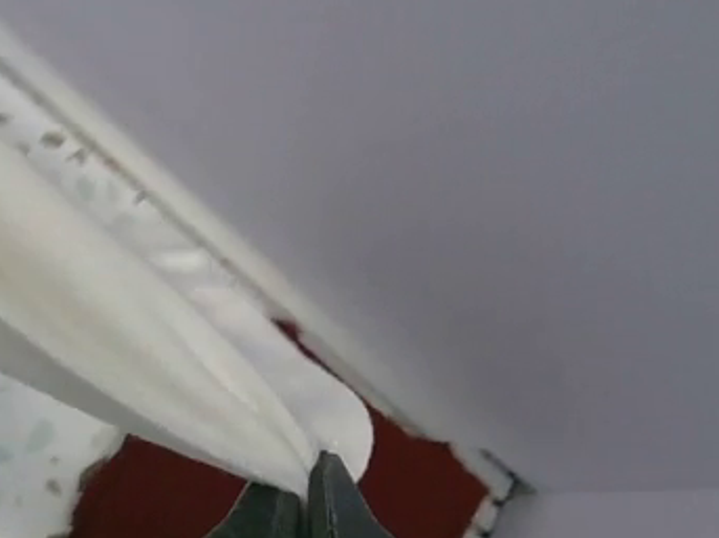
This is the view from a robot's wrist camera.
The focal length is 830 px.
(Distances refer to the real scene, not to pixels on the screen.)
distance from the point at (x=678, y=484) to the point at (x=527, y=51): 34.7 cm.
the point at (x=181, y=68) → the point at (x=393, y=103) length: 13.2 cm.
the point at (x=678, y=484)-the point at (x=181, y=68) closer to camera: The point at (x=181, y=68).
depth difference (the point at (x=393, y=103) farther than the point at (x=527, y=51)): 5.7 cm.
